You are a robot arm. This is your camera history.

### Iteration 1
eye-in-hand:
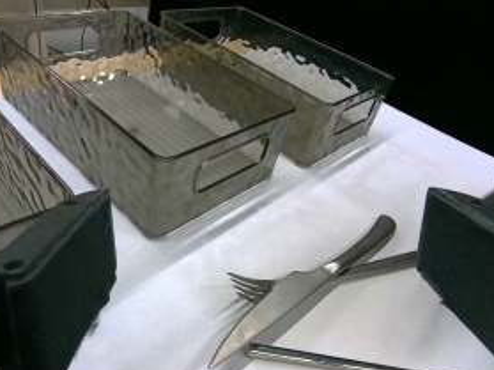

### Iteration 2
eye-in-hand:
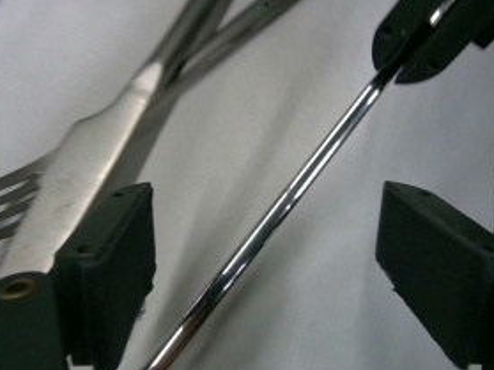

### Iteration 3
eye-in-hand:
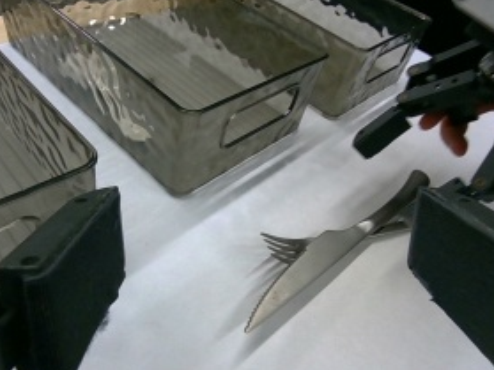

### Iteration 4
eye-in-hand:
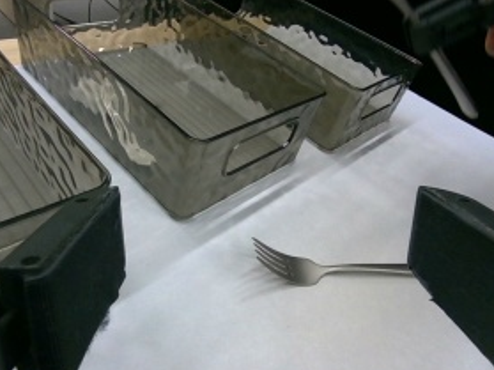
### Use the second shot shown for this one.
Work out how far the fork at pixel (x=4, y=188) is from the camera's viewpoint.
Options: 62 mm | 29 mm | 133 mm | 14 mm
133 mm

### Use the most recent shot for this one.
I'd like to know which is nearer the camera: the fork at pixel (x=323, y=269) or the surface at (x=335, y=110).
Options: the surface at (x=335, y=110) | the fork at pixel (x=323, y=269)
the fork at pixel (x=323, y=269)

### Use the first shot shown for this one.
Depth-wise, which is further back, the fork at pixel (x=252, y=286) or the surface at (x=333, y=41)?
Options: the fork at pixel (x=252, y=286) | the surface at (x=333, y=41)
the surface at (x=333, y=41)

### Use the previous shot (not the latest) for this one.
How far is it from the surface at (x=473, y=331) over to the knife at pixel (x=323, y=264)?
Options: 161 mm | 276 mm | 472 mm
161 mm

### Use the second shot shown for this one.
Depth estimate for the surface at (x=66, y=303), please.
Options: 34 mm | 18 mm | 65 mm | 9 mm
65 mm

